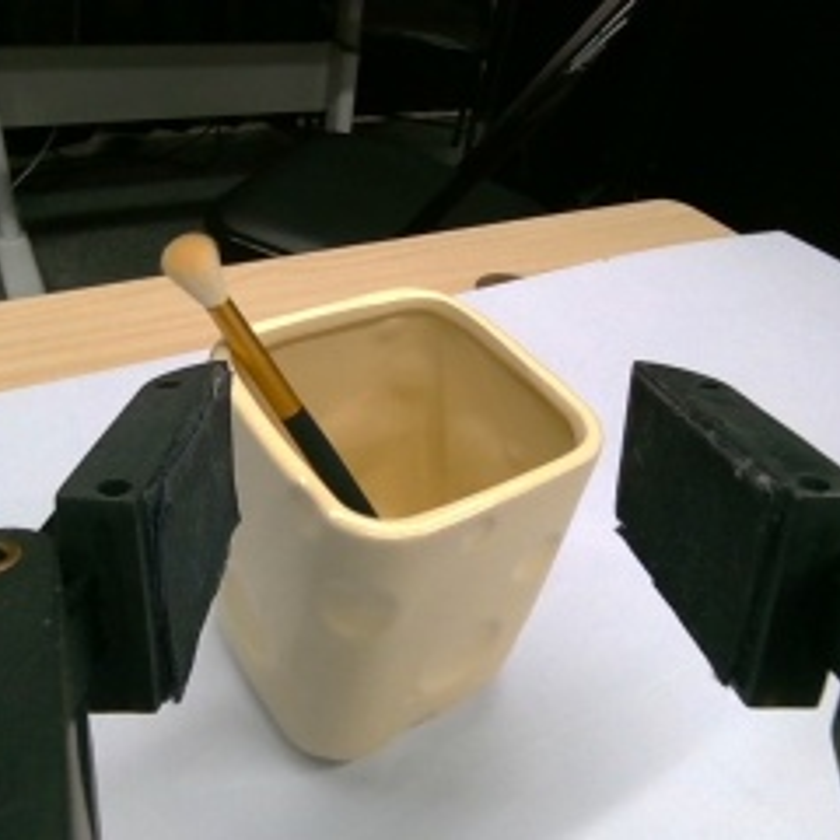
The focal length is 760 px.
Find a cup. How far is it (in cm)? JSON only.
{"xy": [372, 607], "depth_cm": 16.9}
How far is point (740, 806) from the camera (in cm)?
23.3
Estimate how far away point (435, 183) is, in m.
1.064
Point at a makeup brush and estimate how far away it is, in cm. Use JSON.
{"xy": [187, 260], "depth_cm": 18.1}
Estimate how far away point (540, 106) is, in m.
0.671
